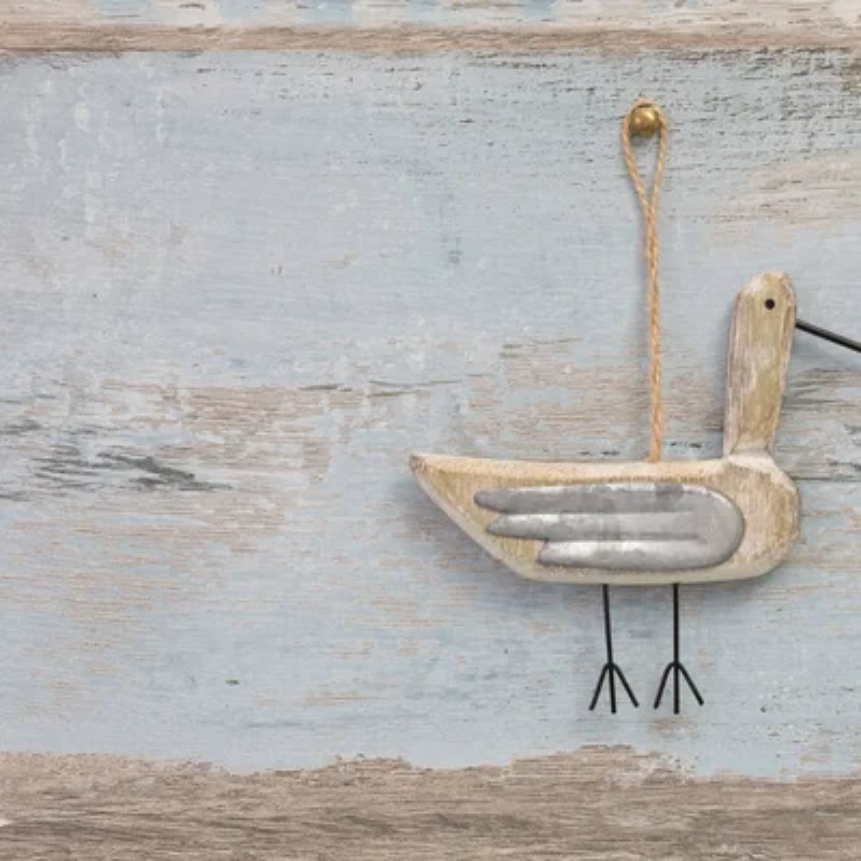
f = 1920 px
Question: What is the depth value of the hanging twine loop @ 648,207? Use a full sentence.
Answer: Judging by eye, the hanging twine loop @ 648,207 is 47.4 cm from the camera.

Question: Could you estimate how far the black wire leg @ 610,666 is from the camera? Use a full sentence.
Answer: Looking through the camera, the black wire leg @ 610,666 is about 47.8 cm away.

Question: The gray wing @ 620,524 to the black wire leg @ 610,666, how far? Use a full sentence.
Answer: Going straight from the gray wing @ 620,524 to the black wire leg @ 610,666 covers 4.2 cm.

